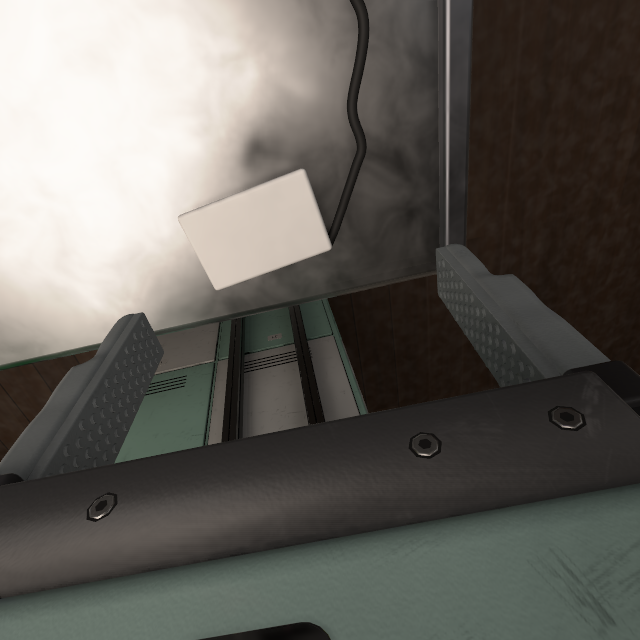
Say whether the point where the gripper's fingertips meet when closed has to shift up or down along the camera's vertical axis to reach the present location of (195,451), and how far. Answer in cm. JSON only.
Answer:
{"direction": "down", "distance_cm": 2.9}

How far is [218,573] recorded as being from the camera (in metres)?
0.048

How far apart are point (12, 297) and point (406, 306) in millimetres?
1225

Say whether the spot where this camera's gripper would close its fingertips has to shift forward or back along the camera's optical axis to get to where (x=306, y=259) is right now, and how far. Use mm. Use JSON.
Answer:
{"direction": "forward", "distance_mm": 300}

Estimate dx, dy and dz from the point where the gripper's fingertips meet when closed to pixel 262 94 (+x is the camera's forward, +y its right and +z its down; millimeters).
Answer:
(212, -43, -201)

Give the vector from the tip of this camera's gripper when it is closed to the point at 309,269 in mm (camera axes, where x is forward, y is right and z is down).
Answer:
(307, -2, -52)

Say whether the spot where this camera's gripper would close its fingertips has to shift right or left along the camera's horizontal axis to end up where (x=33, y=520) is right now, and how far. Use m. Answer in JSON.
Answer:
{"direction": "left", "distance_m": 0.034}

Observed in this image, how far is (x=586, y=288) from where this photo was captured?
5.068 feet

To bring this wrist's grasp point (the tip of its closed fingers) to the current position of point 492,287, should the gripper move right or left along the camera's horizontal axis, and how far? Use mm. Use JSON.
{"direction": "right", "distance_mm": 60}

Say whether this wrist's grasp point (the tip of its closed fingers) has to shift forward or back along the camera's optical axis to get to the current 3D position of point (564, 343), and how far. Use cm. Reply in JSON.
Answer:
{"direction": "back", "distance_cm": 6.4}

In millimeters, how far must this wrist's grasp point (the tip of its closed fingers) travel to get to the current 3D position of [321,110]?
298

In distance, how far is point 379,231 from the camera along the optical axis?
1.472 feet

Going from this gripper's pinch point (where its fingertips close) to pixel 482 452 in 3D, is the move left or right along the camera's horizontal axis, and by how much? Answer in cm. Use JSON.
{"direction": "right", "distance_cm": 3.3}

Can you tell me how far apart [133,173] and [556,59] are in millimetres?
1272

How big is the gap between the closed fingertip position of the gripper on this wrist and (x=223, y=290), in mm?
322

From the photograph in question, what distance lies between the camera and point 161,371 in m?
0.862

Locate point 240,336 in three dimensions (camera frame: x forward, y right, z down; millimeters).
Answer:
(873, -176, 36)

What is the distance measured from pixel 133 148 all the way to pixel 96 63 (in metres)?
0.068

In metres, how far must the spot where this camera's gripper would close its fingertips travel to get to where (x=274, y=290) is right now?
0.318

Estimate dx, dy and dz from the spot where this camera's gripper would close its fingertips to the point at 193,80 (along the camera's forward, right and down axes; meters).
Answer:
(0.199, -0.102, -0.206)
